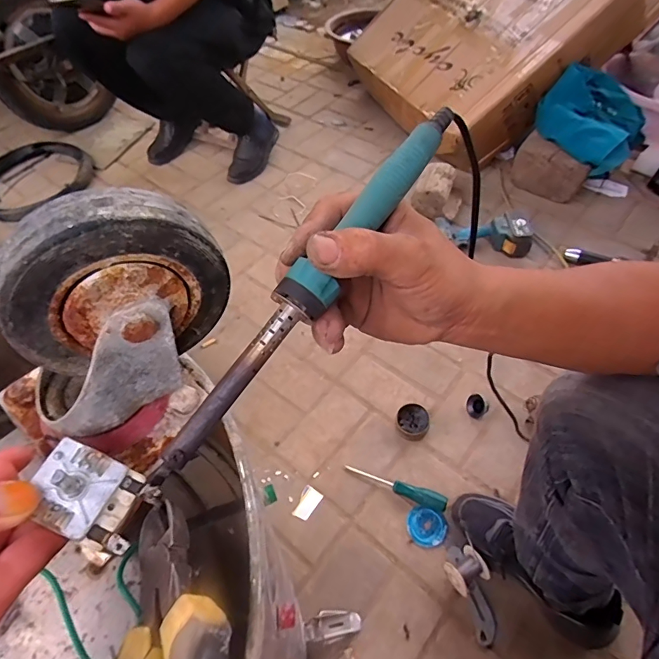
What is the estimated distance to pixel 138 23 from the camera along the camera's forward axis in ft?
3.138

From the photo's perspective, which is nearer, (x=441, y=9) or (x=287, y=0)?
(x=441, y=9)

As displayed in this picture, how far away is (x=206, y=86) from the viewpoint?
1.174 metres

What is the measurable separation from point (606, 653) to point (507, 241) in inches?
32.23

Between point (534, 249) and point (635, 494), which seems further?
point (534, 249)

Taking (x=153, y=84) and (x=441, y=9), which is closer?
(x=153, y=84)

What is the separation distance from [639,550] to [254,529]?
1.142 ft

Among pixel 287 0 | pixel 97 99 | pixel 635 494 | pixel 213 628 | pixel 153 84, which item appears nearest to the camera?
pixel 213 628

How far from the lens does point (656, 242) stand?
113.2cm

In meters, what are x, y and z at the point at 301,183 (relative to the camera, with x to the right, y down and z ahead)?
(-0.087, -0.449, 1.345)

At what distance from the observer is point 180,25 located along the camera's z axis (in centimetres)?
105.9

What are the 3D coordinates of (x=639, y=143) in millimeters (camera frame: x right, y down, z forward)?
(852, -512, 1205)

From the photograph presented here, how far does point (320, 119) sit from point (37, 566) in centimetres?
162.1

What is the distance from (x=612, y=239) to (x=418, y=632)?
1.035m

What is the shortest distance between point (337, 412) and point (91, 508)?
721mm

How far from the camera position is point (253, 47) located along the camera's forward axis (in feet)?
3.922

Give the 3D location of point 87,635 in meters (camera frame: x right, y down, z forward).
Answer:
(-0.156, 0.197, 0.282)

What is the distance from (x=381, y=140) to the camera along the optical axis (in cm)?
146.4

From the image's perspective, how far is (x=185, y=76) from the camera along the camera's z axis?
3.698ft

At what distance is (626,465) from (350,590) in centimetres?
51.4

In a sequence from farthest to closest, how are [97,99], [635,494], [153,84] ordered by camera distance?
[97,99]
[153,84]
[635,494]

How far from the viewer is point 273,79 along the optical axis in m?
1.758

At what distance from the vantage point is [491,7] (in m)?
1.230
